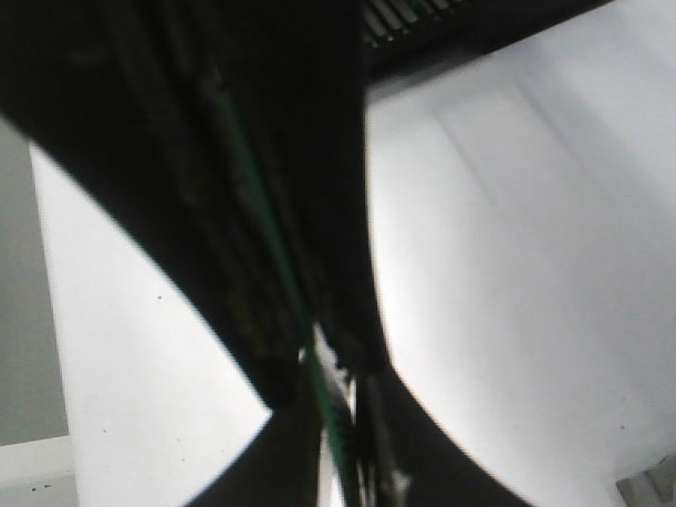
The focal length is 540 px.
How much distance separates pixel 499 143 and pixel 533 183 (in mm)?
30

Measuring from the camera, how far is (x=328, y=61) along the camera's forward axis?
0.050 metres

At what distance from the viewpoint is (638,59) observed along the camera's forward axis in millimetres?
303

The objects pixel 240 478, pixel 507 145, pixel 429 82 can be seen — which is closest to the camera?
pixel 240 478

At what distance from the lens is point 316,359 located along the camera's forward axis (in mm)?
87

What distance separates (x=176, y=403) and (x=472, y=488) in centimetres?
21.8

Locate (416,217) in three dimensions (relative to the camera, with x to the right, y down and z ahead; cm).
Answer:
(4.1, -1.9, 28.3)

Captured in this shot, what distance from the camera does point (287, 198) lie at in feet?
0.199

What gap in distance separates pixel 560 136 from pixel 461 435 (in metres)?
0.163

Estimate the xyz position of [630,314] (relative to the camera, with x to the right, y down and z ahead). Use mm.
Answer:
(130, 27, 245)

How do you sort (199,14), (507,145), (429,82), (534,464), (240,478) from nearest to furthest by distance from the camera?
1. (199,14)
2. (240,478)
3. (534,464)
4. (507,145)
5. (429,82)

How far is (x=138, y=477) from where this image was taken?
24.7 cm

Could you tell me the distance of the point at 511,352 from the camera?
0.246 meters

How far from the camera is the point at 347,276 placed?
0.232 ft

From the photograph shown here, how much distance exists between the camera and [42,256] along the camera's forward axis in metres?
0.313

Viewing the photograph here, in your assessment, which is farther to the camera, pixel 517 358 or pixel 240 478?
pixel 517 358

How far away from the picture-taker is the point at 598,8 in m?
0.323

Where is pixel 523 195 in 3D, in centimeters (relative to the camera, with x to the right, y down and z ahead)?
(9.5, -3.0, 27.9)

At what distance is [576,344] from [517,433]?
48 mm

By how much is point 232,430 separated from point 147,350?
0.061 m

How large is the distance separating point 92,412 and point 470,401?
17.6 cm

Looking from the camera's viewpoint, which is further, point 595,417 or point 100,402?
point 100,402

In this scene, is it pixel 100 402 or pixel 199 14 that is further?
pixel 100 402
